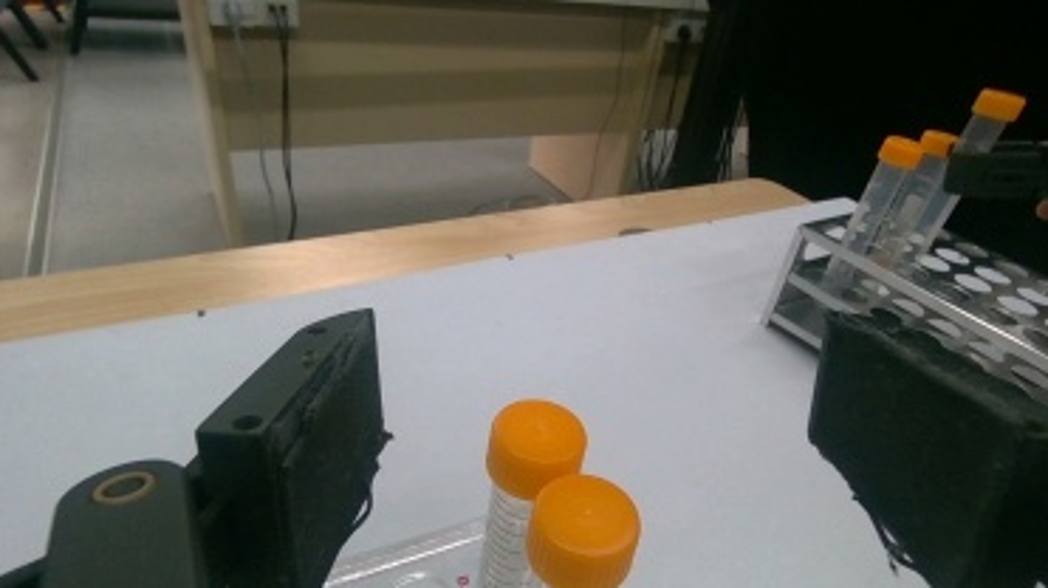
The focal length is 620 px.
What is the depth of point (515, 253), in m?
0.486
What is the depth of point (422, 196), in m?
2.112
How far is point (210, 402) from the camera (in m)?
0.289
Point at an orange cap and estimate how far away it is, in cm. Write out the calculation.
Pixel: (586, 527)
Endpoints: (529, 535), (636, 535)
Span in the image = 636 - 529 = 107 px
Physical span: about 2.0 cm
Distance from the camera = focal length * physical span / span in the image = 620 * 2.0 / 107 = 11.6 cm
